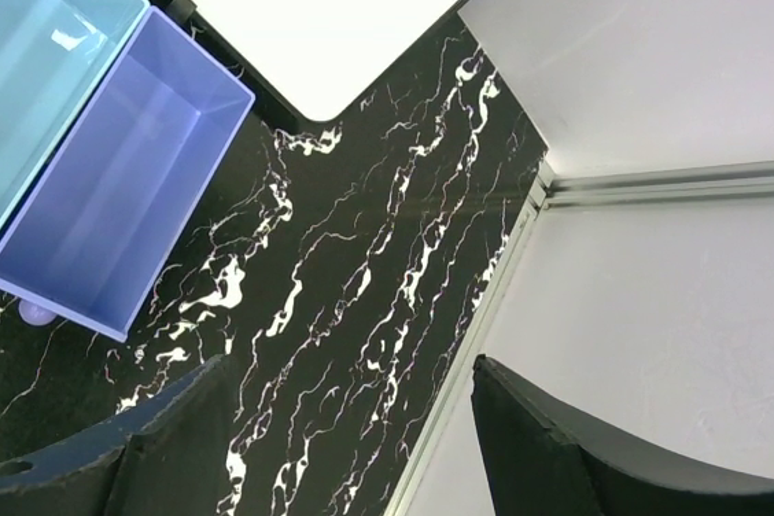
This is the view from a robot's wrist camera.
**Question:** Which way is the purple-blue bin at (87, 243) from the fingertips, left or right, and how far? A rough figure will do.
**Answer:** left by 169 mm

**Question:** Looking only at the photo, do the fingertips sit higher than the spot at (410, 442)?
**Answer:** yes

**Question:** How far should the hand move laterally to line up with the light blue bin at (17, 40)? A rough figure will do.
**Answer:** left by 194 mm

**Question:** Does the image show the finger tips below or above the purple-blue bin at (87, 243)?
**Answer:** below

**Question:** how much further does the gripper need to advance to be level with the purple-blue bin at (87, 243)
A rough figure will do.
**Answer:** 164 mm

